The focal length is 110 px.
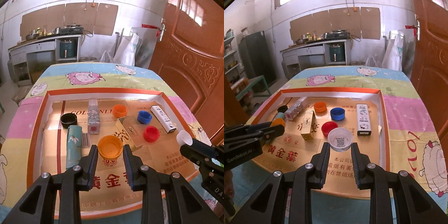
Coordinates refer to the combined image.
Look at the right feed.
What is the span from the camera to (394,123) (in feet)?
0.651

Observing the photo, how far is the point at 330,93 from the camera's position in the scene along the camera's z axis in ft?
0.914

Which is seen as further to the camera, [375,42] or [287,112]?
[375,42]

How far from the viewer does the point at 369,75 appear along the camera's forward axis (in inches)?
15.38

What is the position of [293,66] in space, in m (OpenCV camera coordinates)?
(-0.810, -0.871, 1.806)

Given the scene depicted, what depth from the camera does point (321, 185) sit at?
0.064 metres

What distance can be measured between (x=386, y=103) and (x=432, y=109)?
1.592 feet

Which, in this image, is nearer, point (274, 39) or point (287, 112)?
point (287, 112)

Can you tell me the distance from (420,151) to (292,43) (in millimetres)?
2637

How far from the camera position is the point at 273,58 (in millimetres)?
2174

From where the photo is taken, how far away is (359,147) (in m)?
0.166

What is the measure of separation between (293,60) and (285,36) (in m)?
0.937

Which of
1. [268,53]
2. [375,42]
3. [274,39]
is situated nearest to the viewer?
[375,42]

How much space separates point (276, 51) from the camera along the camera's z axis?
2.057 metres

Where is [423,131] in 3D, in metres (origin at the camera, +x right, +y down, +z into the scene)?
(0.189, 0.039, 0.170)

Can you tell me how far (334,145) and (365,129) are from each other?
0.247ft

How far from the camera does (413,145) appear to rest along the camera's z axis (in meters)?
0.152
